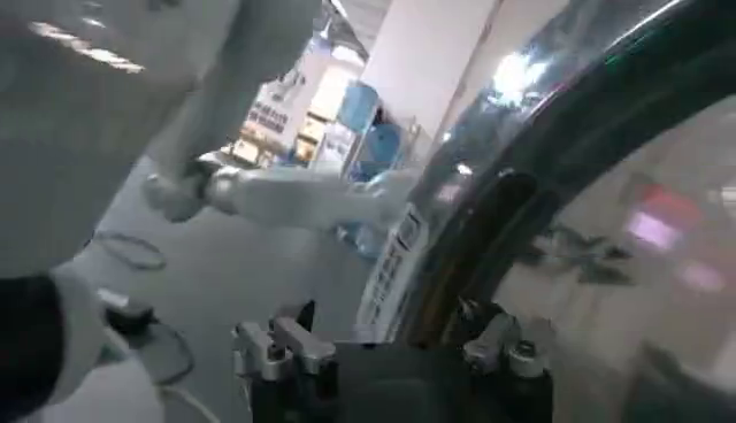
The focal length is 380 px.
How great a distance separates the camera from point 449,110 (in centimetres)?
366.6
